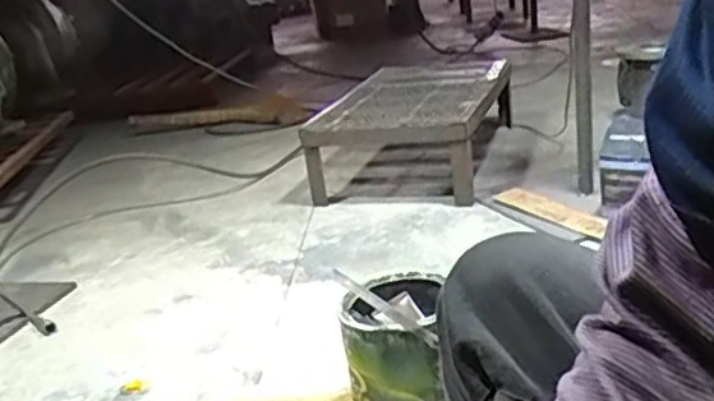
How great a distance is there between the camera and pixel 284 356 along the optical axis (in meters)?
1.166

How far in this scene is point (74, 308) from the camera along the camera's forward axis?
57.00 inches

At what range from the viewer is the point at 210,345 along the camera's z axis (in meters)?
1.201

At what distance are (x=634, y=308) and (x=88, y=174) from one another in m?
1.792

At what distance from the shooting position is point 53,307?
145.3 cm

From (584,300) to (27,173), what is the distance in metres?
1.837

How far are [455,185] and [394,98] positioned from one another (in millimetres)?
291

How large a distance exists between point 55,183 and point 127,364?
2.849 feet

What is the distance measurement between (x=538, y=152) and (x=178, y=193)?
36.97 inches

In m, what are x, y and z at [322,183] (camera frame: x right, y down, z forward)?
(-0.083, -0.041, 1.841)

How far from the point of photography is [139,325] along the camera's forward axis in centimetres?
132.6

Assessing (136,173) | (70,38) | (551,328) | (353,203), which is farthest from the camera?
(70,38)

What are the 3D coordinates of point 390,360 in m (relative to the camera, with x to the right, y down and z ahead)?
(0.041, 0.196, 0.935)

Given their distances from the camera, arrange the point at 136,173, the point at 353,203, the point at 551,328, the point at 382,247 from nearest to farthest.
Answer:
the point at 551,328, the point at 382,247, the point at 353,203, the point at 136,173

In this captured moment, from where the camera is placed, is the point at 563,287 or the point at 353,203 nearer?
the point at 563,287

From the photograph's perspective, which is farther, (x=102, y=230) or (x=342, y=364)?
(x=102, y=230)

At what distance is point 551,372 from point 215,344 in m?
0.870

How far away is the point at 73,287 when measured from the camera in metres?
1.525

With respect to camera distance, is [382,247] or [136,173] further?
[136,173]

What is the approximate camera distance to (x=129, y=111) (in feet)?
8.631

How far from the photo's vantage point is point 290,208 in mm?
1810

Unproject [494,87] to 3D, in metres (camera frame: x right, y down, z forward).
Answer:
(0.343, -0.281, 1.911)

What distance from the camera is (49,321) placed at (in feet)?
4.548
